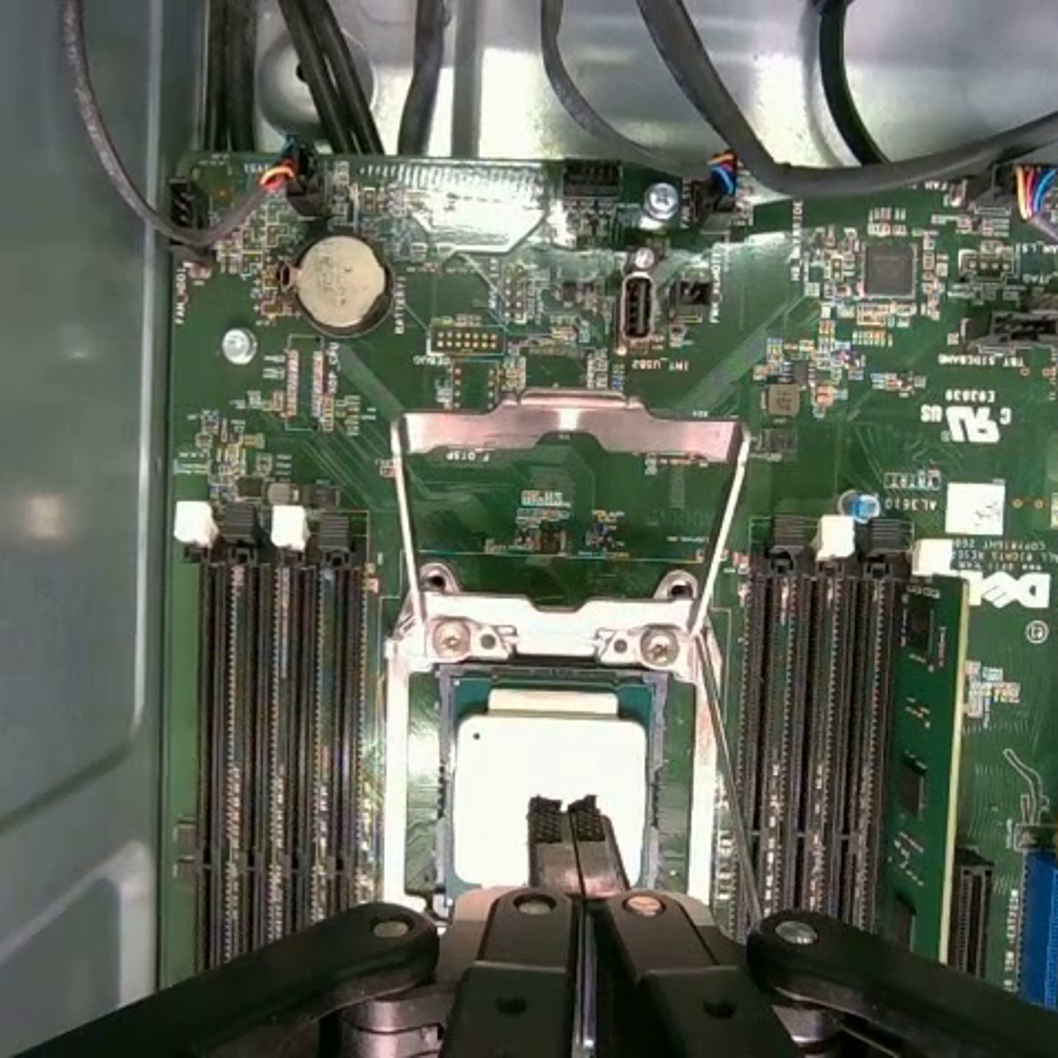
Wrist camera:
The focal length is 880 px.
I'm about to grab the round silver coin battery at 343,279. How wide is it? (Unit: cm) around 2.2 cm
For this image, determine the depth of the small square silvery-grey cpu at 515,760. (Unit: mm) around 195 mm
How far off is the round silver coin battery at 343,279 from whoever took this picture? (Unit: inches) around 7.6 in
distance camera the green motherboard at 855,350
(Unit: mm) around 199 mm
